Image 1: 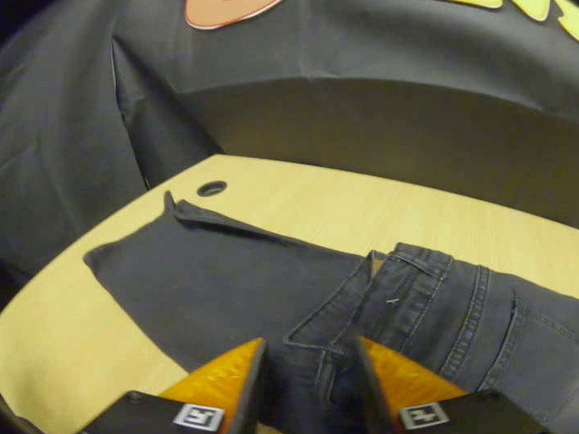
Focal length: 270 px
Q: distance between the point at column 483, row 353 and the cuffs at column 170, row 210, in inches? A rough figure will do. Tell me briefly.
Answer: They're about 17 inches apart.
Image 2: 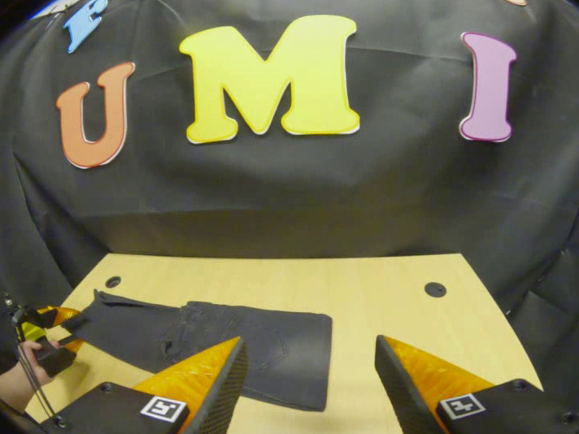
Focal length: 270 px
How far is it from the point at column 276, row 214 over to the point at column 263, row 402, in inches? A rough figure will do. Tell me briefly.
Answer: approx 17 inches
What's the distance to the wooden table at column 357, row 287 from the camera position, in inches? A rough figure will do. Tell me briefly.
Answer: Around 21 inches.
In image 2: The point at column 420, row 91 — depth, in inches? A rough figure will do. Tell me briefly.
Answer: Maybe 16 inches.
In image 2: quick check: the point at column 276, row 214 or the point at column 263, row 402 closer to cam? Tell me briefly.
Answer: The point at column 263, row 402 is closer.
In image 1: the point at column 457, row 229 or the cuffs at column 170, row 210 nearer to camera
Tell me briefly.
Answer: The point at column 457, row 229 is closest.
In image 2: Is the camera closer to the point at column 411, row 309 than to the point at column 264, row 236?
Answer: yes
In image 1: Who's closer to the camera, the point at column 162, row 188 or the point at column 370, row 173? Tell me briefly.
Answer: The nearer one is the point at column 370, row 173.
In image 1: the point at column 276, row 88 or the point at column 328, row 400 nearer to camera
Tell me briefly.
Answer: It's the point at column 328, row 400.
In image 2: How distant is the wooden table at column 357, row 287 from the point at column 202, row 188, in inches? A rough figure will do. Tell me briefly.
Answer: About 17 inches.
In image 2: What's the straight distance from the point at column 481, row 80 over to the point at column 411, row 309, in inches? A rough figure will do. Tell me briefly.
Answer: Looks like 23 inches.
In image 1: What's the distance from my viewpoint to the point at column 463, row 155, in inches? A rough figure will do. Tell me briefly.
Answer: Looks like 12 inches.
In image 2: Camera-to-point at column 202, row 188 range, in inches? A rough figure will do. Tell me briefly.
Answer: Close to 22 inches.
